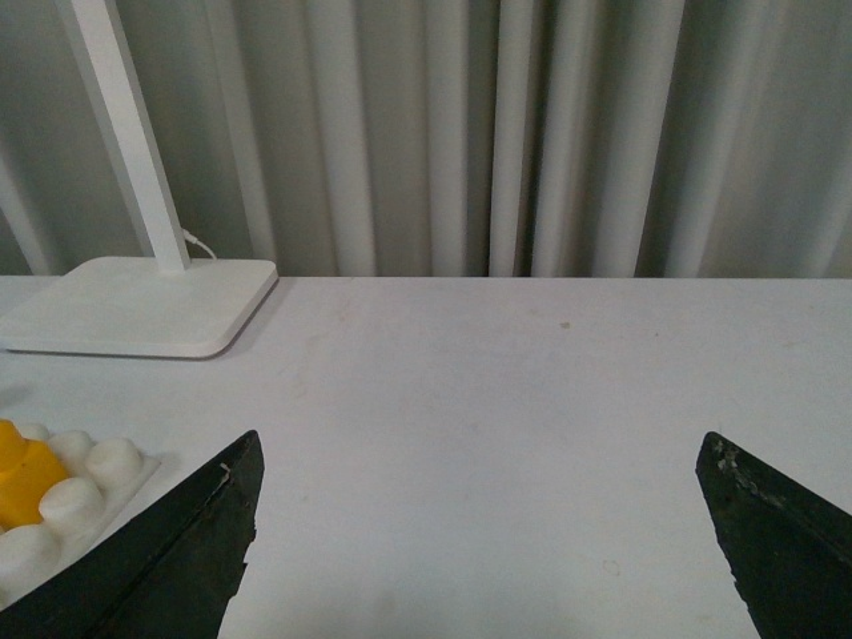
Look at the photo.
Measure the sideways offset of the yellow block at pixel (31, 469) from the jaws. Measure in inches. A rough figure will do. Left 8 inches.
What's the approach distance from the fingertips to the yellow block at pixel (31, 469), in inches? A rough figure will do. 5 inches.
